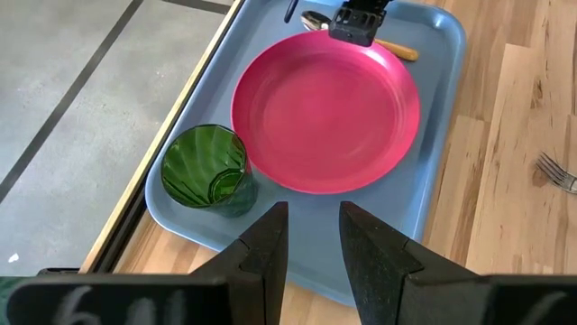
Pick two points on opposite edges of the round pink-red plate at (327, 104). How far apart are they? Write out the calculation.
True size ≈ 24.7 cm
Edges: (235, 93), (415, 135)
Apparent size = √((415 - 235)² + (135 - 93)²) = 185 px
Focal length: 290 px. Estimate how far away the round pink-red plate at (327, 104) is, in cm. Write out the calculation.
Distance from the camera = focal length · true size / apparent size = 290 · 24.7 / 185 = 38.7 cm
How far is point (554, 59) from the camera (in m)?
0.43
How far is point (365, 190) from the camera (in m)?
0.38
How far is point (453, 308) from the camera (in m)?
0.04
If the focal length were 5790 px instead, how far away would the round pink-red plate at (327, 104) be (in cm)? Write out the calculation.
Distance from the camera = focal length · true size / apparent size = 5790 · 24.7 / 185 = 773.0 cm
